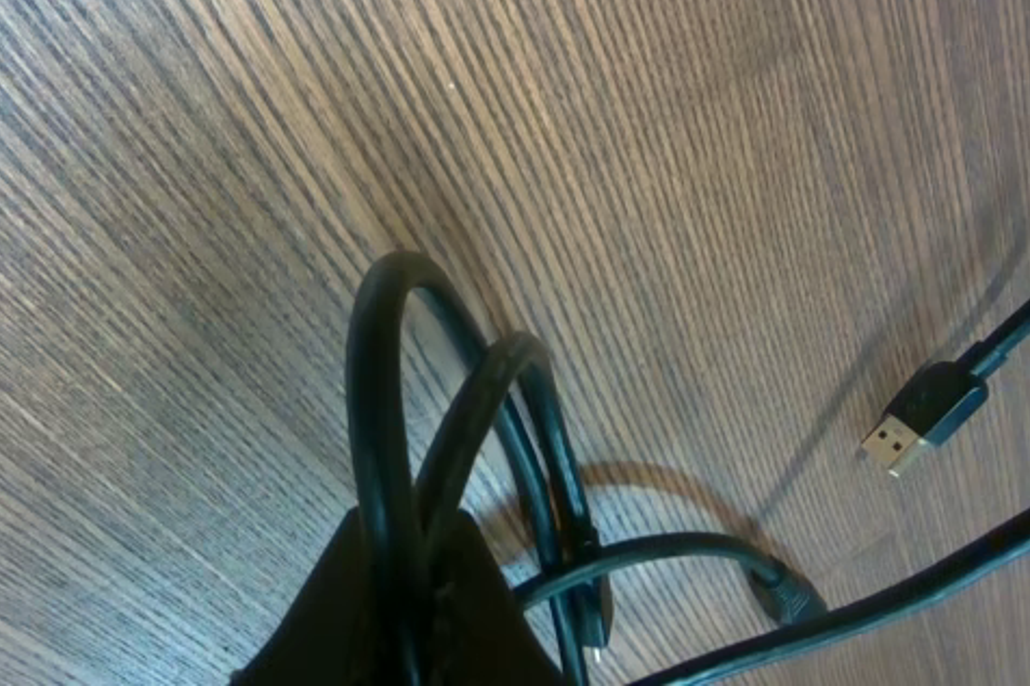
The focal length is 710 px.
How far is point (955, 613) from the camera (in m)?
0.25
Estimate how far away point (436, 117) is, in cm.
12.4
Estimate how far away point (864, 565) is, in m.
0.22
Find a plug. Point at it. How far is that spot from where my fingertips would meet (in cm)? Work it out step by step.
Where the fingertips would meet: pixel (406, 546), depth ≈ 9.5 cm
Plug: pixel (942, 394), depth ≈ 19.0 cm
Ahead = object depth − fingertip depth = 19.0 − 9.5 = 9.5 cm
Right of the fingertips ≈ 14.5 cm
Down from the fingertips ≈ -0.7 cm
Distance = √(ahead² + right² + down²) = √(9.5² + 14.5² + (-0.7)²) = 17.3 cm
